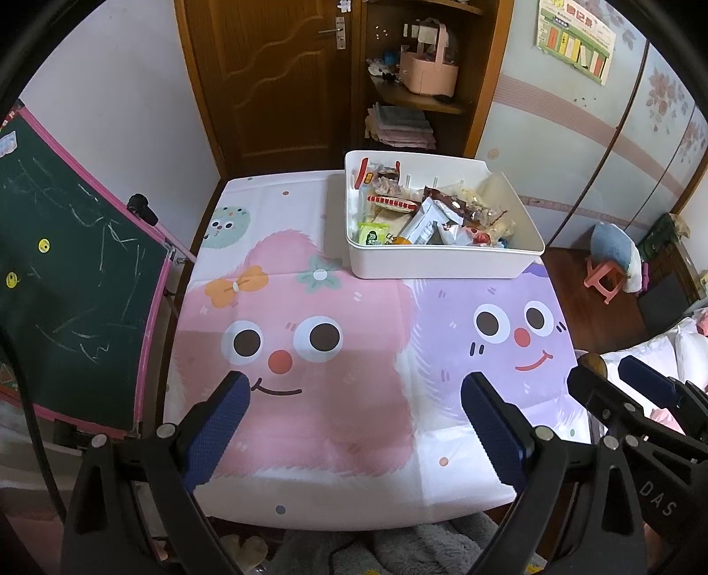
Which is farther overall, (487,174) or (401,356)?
(487,174)

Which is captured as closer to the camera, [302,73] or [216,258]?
[216,258]

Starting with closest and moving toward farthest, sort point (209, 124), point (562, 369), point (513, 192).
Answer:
point (562, 369) → point (513, 192) → point (209, 124)

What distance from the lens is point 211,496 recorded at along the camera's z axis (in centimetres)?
25.3

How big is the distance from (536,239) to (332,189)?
400 millimetres

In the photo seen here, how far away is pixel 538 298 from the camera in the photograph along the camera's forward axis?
403mm

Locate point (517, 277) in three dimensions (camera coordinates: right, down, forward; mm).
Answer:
(295, -39, 423)

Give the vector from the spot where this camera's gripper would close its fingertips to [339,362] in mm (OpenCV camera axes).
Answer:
(-16, 48, 223)

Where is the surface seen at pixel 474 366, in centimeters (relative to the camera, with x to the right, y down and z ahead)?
(17.2, 9.4, 34.8)

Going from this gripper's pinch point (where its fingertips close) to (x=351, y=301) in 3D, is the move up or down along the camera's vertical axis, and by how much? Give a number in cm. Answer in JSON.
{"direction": "up", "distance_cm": 3.3}

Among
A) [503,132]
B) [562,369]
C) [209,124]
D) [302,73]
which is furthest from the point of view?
[209,124]

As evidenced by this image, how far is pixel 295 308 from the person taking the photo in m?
0.39

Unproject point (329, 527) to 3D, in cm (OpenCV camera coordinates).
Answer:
(-2.7, 27.7, 24.4)

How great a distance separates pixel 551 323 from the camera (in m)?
0.38

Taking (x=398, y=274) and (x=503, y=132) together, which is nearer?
(x=398, y=274)

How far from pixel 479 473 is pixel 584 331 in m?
1.38

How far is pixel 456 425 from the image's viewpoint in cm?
31.0

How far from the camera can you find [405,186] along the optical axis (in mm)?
522

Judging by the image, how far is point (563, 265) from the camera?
4.291 ft

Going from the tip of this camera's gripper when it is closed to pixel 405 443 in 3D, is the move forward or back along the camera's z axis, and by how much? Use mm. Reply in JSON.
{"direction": "forward", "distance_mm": 170}

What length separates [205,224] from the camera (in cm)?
132.3

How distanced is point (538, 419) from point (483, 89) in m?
0.91

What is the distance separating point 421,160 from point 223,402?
20.56 inches

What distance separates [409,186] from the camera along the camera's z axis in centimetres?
52.2

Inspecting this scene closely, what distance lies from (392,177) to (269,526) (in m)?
0.59

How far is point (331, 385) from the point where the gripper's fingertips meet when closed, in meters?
0.22

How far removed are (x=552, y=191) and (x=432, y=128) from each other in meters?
0.66
